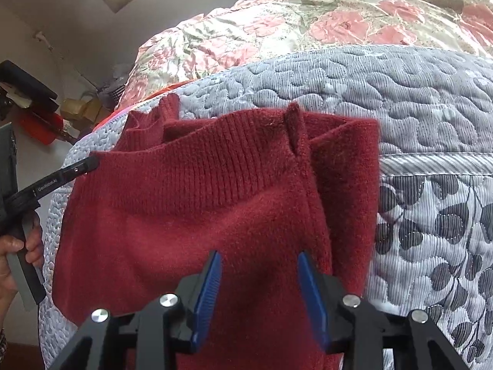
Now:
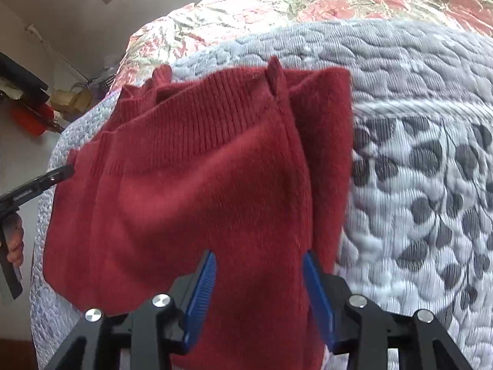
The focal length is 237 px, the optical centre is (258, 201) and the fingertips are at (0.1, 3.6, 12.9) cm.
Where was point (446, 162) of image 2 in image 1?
[471, 226]
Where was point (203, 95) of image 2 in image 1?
[215, 140]
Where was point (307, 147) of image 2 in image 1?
[330, 213]
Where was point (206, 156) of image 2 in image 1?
[220, 214]
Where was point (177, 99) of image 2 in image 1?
[187, 141]
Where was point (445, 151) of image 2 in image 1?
[471, 214]
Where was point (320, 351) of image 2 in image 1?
out of view
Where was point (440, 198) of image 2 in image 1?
[460, 263]
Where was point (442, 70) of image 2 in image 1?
[474, 118]
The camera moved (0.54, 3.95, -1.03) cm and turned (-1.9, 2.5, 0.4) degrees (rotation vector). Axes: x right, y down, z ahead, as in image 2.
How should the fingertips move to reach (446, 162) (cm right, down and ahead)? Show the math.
Match in image 1: (471, 226)
Lens distortion: too large to triangulate
Depth ≈ 12.8 cm
Right of the camera ≈ 13.4 cm
Down from the camera ≈ -2.8 cm
From the fingertips = (right, down, depth) - fingertips = (13.4, -2.8, 12.8) - (0.1, 3.6, 12.9) = (13.3, -6.4, -0.1) cm
Between the fingers? no
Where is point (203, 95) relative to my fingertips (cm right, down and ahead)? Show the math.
Match in image 1: (215, 140)
Lens distortion: too large to triangulate
Depth ≈ 19.2 cm
Right of the camera ≈ -4.9 cm
Down from the camera ≈ -9.4 cm
From the fingertips = (right, down, depth) - fingertips = (-4.9, -9.4, 19.2) - (0.1, 3.6, 12.9) = (-5.0, -13.0, 6.3) cm
Between the fingers? no
